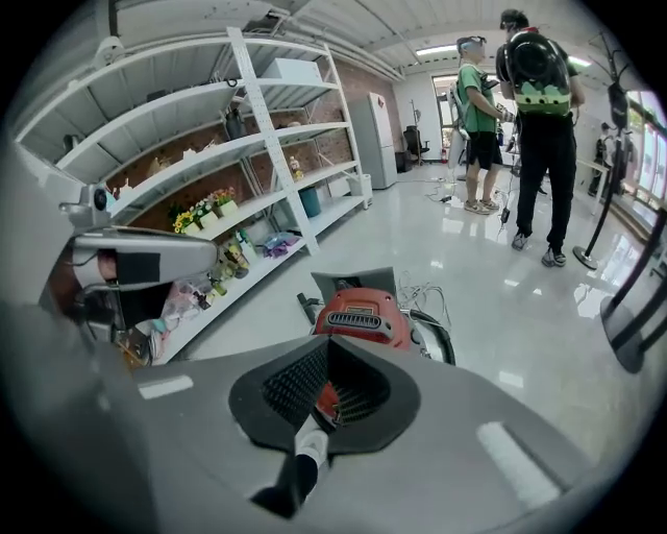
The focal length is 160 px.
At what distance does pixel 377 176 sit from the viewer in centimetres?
220.0

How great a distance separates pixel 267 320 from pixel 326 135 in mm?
2369

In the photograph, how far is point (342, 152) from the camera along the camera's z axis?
2.133 meters

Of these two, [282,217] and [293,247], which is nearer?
[293,247]

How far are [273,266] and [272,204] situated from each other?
707 millimetres

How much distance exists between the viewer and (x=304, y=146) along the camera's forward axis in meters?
1.641

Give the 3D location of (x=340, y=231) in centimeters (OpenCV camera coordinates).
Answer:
(6.4, -34.0, 156.1)

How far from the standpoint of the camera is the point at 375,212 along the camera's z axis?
1709mm

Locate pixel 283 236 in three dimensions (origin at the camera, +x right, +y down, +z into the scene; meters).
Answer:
(-0.399, -0.229, 1.216)

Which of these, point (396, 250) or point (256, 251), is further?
point (256, 251)

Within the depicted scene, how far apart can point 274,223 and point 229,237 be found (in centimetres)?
47.3

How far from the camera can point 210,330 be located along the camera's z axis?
0.949 meters

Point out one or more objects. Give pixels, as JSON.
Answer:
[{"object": "backpack-wearing person", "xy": [542, 115]}, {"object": "green-shirted person", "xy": [477, 104]}]

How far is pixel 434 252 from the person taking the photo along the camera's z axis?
96.9 centimetres

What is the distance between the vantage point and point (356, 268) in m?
1.062

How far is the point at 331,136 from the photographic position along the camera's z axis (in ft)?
6.229

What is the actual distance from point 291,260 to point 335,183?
1406 mm

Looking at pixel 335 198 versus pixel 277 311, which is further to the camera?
pixel 335 198
